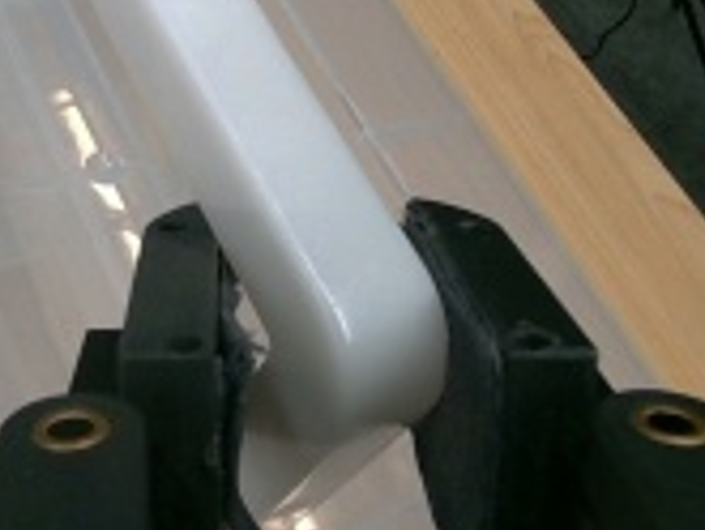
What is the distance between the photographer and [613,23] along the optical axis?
1.568 m

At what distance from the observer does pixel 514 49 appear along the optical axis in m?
0.483

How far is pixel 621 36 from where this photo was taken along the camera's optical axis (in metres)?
1.566

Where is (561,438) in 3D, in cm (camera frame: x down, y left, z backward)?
(1.4, -1.7, -7.9)

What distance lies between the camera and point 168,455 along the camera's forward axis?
76 mm

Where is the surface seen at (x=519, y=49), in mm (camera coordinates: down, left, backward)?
(-111, -84, -484)

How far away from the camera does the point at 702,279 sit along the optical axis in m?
0.446

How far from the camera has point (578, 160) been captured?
457 mm

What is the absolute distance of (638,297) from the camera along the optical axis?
0.427 meters

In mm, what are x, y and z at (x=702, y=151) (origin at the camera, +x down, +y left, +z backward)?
(-176, -530, -1486)

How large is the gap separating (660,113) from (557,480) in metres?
1.512

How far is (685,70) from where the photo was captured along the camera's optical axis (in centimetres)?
157.0

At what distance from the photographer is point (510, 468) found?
0.260ft
